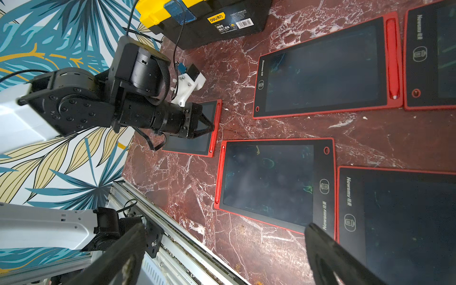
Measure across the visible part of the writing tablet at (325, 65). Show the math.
Real span ≈ 14.1 cm
Opposite edges: (323, 35), (329, 112)
Apparent span = √((329 - 323)² + (112 - 35)²) = 77 px
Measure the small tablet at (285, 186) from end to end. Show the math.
Real span ≈ 22.3 cm
Opposite edges: (216, 186), (335, 187)
Apparent span = √((335 - 216)² + (187 - 186)²) = 119 px
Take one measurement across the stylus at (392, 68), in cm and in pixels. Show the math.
Real span ≈ 12.1 cm
Opposite edges: (390, 18), (394, 99)
Apparent span = √((394 - 390)² + (99 - 18)²) = 81 px
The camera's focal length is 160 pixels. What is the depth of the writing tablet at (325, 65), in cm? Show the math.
Depth = focal length · real span / apparent span = 160 · 14.1 / 77 = 29.3 cm
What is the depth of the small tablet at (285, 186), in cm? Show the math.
Depth = focal length · real span / apparent span = 160 · 22.3 / 119 = 30.0 cm
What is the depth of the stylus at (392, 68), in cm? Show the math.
Depth = focal length · real span / apparent span = 160 · 12.1 / 81 = 23.9 cm
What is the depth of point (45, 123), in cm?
19.6
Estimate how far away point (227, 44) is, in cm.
45.2
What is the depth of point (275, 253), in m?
0.27
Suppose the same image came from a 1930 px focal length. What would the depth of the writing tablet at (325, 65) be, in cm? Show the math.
Depth = focal length · real span / apparent span = 1930 · 14.1 / 77 = 353.4 cm
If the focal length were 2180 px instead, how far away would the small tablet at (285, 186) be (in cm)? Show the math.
Depth = focal length · real span / apparent span = 2180 · 22.3 / 119 = 408.5 cm
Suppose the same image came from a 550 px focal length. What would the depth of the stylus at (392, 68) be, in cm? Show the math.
Depth = focal length · real span / apparent span = 550 · 12.1 / 81 = 82.2 cm
